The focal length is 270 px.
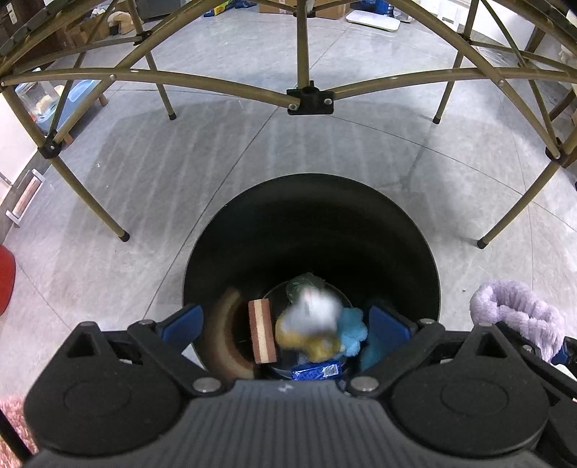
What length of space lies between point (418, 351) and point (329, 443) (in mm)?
47

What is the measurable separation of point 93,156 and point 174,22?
2.553 feet

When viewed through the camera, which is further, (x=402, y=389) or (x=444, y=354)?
(x=444, y=354)

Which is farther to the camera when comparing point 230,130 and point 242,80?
point 242,80

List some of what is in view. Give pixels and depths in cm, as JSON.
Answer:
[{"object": "black bin", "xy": [415, 230], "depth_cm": 23.1}]

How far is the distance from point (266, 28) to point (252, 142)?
3.244 ft

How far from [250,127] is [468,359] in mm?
746

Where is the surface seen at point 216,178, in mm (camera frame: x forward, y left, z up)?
(625, 173, 150)

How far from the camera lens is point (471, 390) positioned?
0.155 feet

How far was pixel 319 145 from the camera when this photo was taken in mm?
660

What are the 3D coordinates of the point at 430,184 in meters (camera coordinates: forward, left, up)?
(0.600, -0.357, 0.141)

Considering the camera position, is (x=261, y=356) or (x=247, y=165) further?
(x=247, y=165)

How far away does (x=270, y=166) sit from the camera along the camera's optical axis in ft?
2.075

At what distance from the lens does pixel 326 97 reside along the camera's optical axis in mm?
255

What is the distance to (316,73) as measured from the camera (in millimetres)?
839

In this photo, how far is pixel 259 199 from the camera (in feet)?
0.885

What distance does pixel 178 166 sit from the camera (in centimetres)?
65.2

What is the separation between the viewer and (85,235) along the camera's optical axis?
0.571 meters
